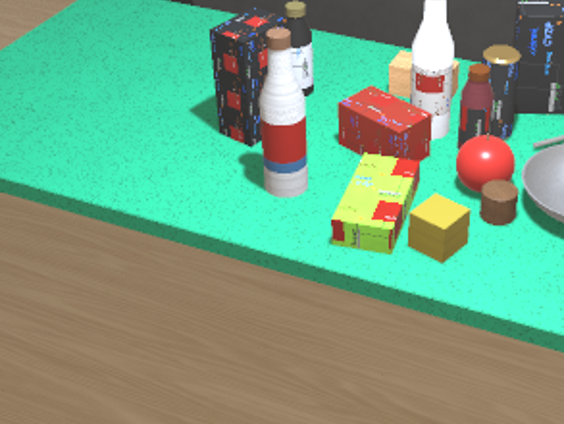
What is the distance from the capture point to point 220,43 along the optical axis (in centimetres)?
142.3

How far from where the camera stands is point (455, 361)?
2001 millimetres

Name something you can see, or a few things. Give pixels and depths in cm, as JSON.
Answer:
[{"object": "block", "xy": [437, 228], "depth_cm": 122.9}, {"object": "box", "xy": [549, 53], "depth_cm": 147.0}]

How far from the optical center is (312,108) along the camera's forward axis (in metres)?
1.573

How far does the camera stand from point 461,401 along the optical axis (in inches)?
75.30

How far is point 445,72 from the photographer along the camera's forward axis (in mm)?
1427

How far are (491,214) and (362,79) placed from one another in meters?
0.426

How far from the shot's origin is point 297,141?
133.8 centimetres

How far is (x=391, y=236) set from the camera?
1.255 metres

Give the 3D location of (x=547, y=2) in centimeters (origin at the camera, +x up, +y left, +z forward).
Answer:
(30.8, -39.2, 147.1)

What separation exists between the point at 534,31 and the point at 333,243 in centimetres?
45.6

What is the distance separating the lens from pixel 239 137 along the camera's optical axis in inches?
58.97

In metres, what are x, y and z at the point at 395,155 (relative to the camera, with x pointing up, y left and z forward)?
(0.079, -0.159, 1.400)
